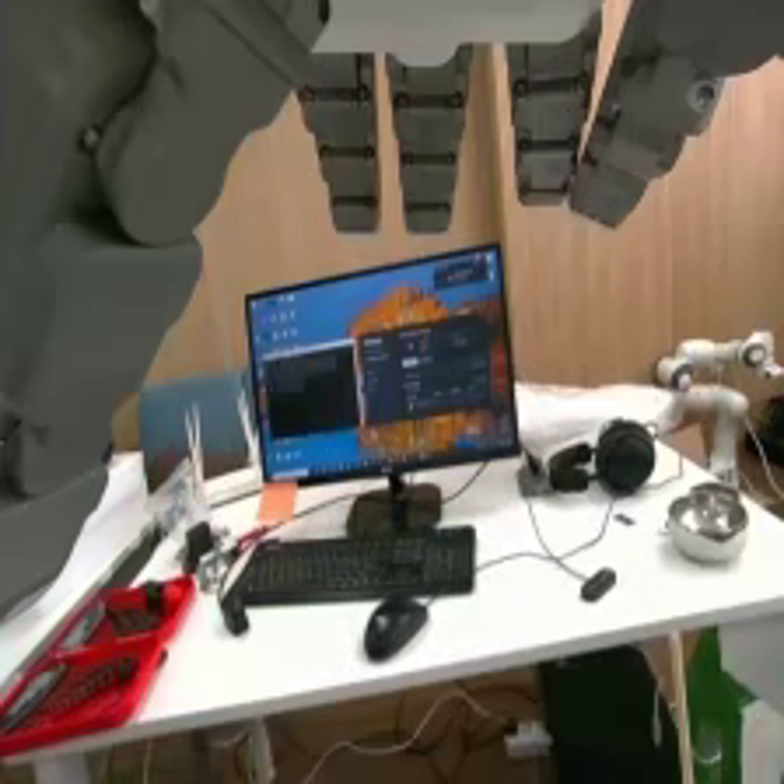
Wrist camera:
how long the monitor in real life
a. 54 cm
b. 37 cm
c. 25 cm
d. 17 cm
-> a
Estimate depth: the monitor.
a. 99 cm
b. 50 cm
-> a
